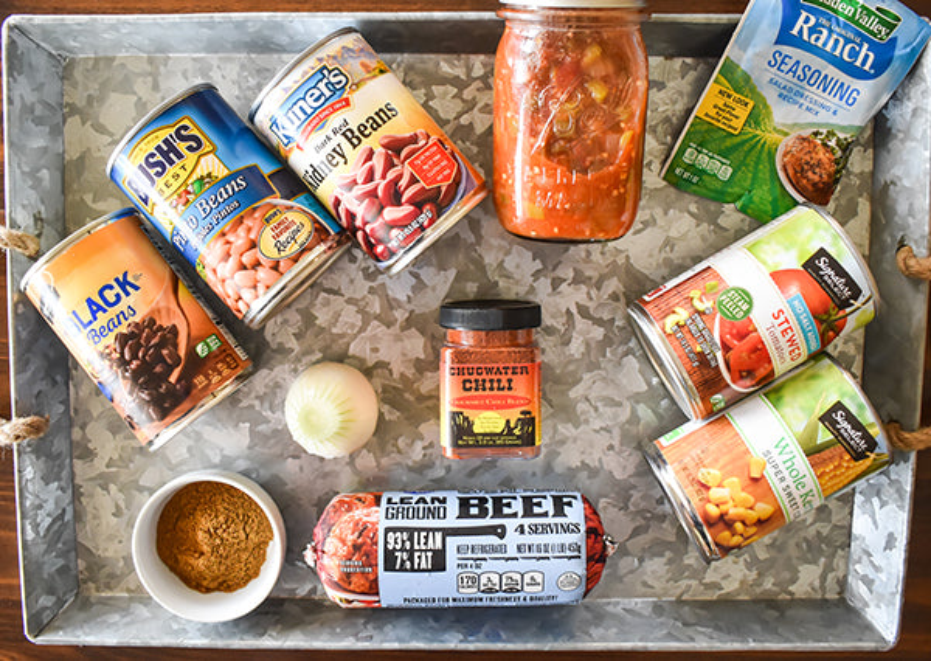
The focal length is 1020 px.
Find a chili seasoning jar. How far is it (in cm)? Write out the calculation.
Position in the image: (489, 379)
Opposite edges: (489, 300), (489, 455)
Size in pixels = 455 - 300 = 155 px
Physical size ≈ 8.1 cm
Depth = focal length · physical size / size in pixels = 1020 · 8.1 / 155 = 53.3 cm
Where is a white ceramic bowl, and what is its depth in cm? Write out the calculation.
Position in the image: (174, 585)
Opposite edges: (132, 559), (284, 551)
Size in pixels = √((284 - 132)² + (559 - 551)²) = 152 px
Physical size ≈ 8.3 cm
Depth = focal length · physical size / size in pixels = 1020 · 8.3 / 152 = 55.7 cm
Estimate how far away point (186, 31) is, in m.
0.55
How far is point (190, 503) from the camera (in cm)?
56.3
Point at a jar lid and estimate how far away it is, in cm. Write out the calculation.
Position in the image: (489, 315)
Opposite edges: (439, 315), (539, 315)
Size in pixels = 539 - 439 = 100 px
Physical size ≈ 5.1 cm
Depth = focal length · physical size / size in pixels = 1020 · 5.1 / 100 = 52.0 cm
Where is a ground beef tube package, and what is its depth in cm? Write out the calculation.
Position in the image: (460, 550)
Opposite edges: (304, 553), (612, 546)
Size in pixels = √((612 - 304)² + (553 - 546)²) = 308 px
Physical size ≈ 16.1 cm
Depth = focal length · physical size / size in pixels = 1020 · 16.1 / 308 = 53.3 cm
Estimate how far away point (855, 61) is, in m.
0.54
